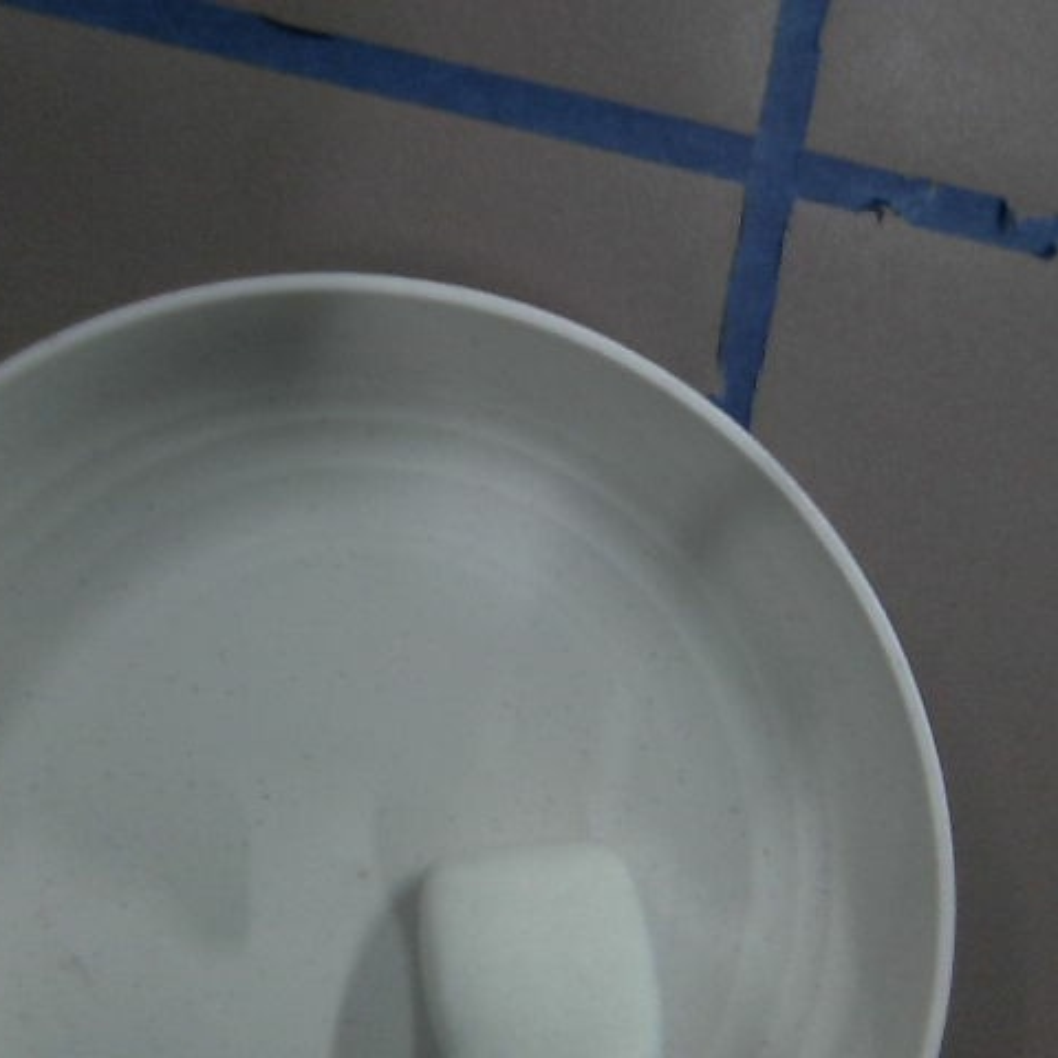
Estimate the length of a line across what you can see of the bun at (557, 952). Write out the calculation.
Physical size ≈ 4.3 cm
Opposite edges: (417, 952), (653, 952)
Size in pixels = 653 - 417 = 236 px
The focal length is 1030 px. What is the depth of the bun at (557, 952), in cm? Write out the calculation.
Distance from the camera = focal length × physical size / size in pixels = 1030 × 4.3 / 236 = 18.8 cm
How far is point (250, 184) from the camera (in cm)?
19.2
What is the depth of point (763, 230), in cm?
20.1
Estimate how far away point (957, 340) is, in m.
0.20
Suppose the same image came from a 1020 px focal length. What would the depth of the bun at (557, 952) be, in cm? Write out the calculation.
Distance from the camera = focal length × physical size / size in pixels = 1020 × 4.3 / 236 = 18.6 cm
